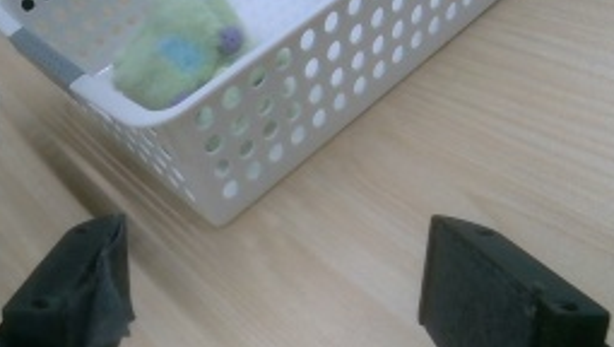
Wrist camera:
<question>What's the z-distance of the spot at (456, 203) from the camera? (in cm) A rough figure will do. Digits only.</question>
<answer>25</answer>
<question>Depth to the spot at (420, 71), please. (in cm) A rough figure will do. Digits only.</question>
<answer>31</answer>
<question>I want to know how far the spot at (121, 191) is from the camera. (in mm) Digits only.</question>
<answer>291</answer>
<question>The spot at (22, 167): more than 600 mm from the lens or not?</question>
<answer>no</answer>
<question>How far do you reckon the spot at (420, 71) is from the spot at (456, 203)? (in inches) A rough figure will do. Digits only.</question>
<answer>4</answer>
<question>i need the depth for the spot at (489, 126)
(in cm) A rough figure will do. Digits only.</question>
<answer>28</answer>
